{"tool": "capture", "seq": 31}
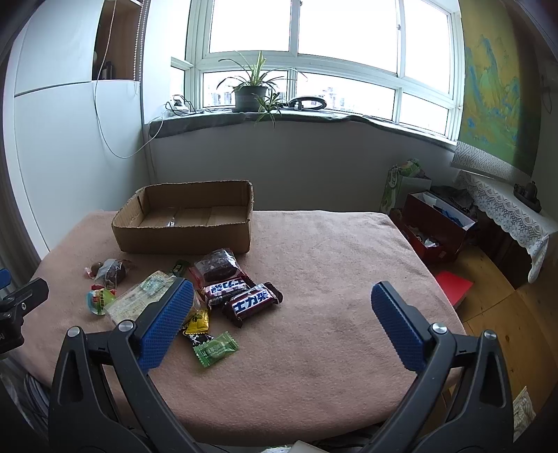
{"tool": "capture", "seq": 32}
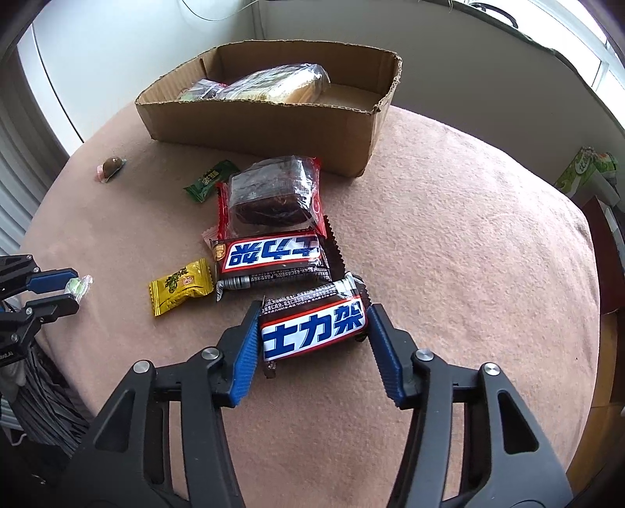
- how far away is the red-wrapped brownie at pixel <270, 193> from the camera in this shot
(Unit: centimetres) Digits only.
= 13
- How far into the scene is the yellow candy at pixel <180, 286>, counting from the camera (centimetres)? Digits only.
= 13
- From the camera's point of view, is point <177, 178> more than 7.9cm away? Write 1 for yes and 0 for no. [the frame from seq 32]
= 1
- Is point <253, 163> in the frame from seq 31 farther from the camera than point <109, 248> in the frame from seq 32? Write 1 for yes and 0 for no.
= 1
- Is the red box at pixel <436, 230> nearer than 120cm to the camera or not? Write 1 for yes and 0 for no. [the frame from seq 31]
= 1
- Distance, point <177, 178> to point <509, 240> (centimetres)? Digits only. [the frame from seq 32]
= 30
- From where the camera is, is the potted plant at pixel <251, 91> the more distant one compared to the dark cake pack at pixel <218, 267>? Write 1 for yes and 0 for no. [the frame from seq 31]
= 1
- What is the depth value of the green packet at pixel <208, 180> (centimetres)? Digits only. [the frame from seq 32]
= 18
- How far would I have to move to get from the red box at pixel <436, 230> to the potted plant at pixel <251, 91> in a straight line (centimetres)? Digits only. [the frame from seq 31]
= 91
